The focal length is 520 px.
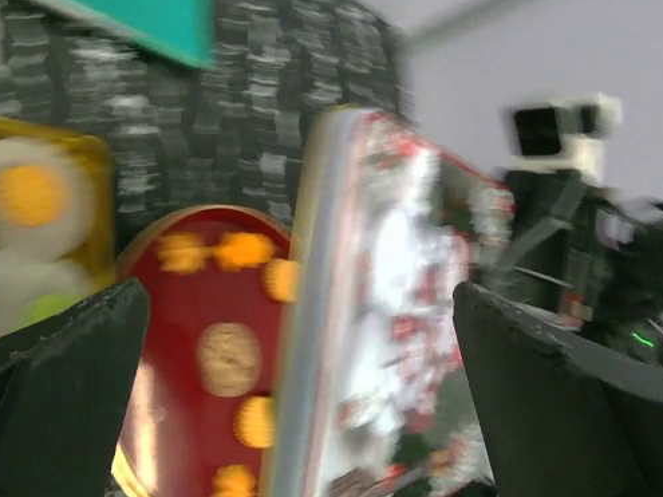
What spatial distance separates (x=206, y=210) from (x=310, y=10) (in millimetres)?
414

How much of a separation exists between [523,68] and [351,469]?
2.798ft

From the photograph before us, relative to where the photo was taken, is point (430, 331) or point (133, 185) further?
point (133, 185)

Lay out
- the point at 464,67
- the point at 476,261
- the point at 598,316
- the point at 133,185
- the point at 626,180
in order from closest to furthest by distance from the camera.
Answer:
the point at 476,261 → the point at 598,316 → the point at 133,185 → the point at 626,180 → the point at 464,67

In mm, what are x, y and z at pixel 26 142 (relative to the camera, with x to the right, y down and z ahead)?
(-229, -79, 377)

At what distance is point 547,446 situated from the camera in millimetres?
97

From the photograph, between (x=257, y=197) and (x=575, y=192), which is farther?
(x=257, y=197)

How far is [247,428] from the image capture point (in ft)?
1.672

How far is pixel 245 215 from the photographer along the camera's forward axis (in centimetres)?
54.4

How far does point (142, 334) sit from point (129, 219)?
348 millimetres

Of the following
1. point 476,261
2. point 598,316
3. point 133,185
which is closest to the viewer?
point 476,261

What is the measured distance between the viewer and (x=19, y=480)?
0.264 feet

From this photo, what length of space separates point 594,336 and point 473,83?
2.162 ft

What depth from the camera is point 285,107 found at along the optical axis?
0.670 m

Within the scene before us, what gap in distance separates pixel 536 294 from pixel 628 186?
55.8 centimetres

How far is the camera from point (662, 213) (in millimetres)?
384

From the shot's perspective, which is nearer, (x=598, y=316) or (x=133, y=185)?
(x=598, y=316)

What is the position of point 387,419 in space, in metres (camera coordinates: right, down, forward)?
(0.023, 0.070, 0.217)

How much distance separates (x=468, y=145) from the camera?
94.0cm

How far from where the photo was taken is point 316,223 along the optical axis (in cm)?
17.9

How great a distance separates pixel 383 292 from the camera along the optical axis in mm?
207

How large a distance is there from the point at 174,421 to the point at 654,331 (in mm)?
405

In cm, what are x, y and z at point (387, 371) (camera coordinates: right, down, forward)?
(2.3, 5.0, 21.4)
